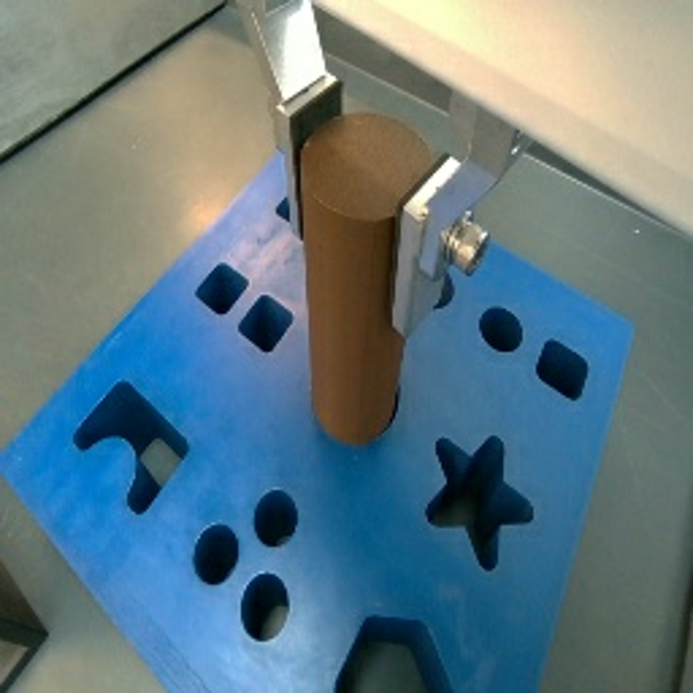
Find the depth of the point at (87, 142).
0.377 metres
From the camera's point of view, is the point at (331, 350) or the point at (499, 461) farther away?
the point at (499, 461)
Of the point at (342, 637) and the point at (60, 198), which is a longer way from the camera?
the point at (60, 198)
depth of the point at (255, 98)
0.405 metres
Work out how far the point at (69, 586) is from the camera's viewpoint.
0.216 metres
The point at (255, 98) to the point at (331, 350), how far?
0.320 metres
